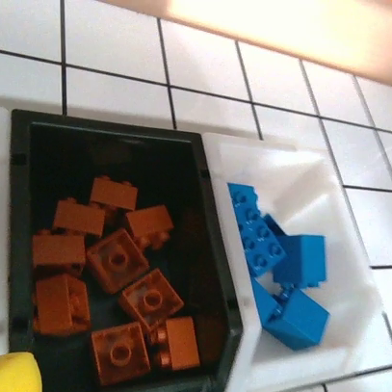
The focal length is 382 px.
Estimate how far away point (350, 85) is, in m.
0.54
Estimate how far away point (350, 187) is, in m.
0.45
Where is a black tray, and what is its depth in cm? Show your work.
Location: (18, 212)
Opposite edges: (9, 281), (232, 281)
Span in the image = 232 - 9 = 223 px
Real span ≈ 11.9 cm
Depth = focal length * real span / span in the image = 382 * 11.9 / 223 = 20.4 cm
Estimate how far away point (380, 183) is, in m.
0.48
